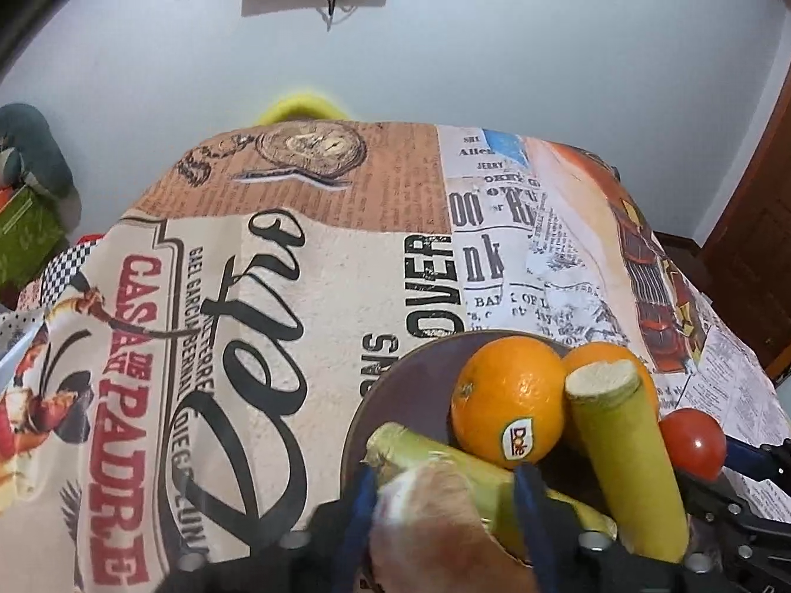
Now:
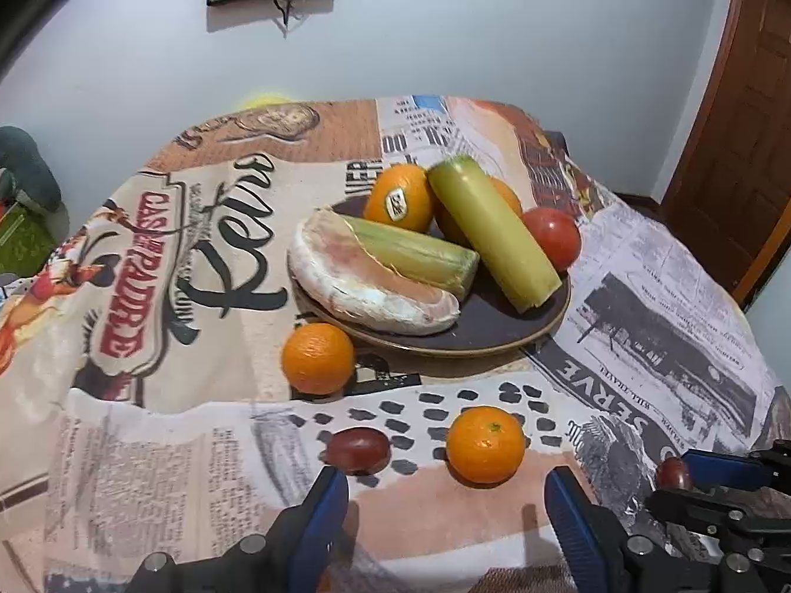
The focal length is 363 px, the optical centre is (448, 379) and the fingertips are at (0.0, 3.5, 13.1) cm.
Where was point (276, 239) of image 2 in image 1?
[311, 400]
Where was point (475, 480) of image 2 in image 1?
out of view
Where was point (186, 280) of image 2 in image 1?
[187, 476]
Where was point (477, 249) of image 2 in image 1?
[616, 516]
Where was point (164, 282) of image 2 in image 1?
[156, 451]
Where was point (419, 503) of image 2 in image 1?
out of view
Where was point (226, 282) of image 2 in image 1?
[247, 494]
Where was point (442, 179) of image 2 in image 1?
[598, 422]
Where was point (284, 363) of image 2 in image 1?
out of view
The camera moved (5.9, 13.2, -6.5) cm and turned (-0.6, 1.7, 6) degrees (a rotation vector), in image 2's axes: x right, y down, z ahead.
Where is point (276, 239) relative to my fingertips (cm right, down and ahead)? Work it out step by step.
Same point in image 1: (311, 400)
Lens distortion: too large to triangulate
Depth by eye ≈ 25.6 cm
Right of the camera ≈ -14.1 cm
Down from the camera ≈ -11.5 cm
Offset = (right, down, depth) − fingertips = (-14.1, -11.5, 25.6) − (0.0, 3.5, 13.1) = (-14.1, -15.0, 12.5) cm
Between the fingers? no
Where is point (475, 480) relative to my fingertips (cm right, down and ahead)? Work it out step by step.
Same point in image 1: out of view, so can't triangulate
Depth by eye ≈ 14.8 cm
Right of the camera = (x − centre x) × depth ÷ focal length = (475 − 448) × 14.8 ÷ 363 = 1.1 cm
Down from the camera = (y − centre y) × depth ÷ focal length = (480 − 379) × 14.8 ÷ 363 = 4.1 cm
Offset = (right, down, depth) − fingertips = (1.1, 4.1, 14.8) − (0.0, 3.5, 13.1) = (1.1, 0.6, 1.7) cm
Between the fingers? maybe
